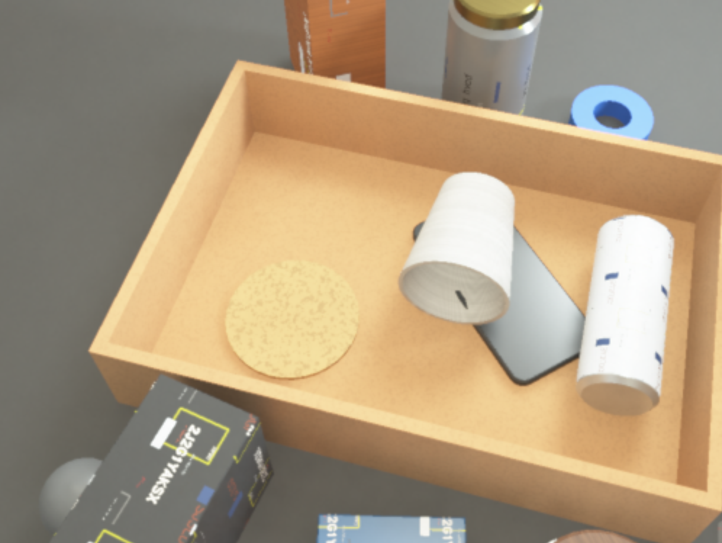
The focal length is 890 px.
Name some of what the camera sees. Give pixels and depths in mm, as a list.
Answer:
- jar (492, 37): 626 mm
- can (627, 317): 578 mm

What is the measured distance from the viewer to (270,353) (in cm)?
62.8

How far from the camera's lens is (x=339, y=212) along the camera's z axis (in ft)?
2.285

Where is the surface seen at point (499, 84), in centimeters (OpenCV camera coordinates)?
(10.5, -14.1, 66.5)

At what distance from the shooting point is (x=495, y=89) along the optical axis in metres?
0.669

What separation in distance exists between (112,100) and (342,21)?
0.238 meters

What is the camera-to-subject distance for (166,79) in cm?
78.1

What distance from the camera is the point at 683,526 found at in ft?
1.732

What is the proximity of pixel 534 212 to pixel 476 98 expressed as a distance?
0.101 meters

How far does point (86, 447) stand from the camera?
0.602m

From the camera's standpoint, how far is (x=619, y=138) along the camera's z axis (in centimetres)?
63.9

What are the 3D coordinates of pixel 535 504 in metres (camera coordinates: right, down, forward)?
(0.109, 0.145, 0.564)

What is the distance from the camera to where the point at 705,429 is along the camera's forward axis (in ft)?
1.744

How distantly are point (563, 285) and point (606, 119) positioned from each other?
17.6cm
